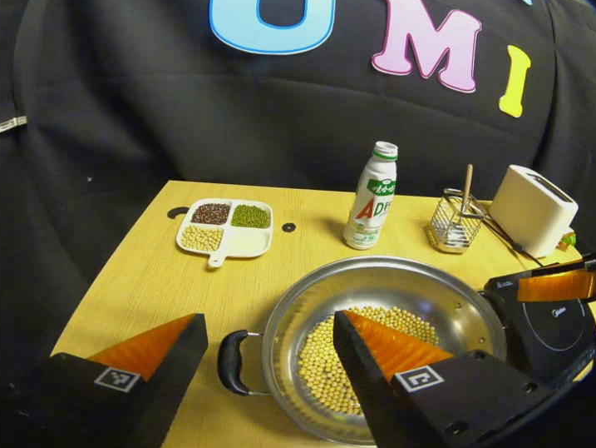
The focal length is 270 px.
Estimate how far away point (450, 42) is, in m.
0.48
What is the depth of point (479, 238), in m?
0.46
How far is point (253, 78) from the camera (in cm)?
54.8
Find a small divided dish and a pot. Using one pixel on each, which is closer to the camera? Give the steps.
Small divided dish: at (246, 241), depth ≈ 43.2 cm
Pot: at (386, 282), depth ≈ 31.3 cm
Depths: 31.3 < 43.2
Closer: pot
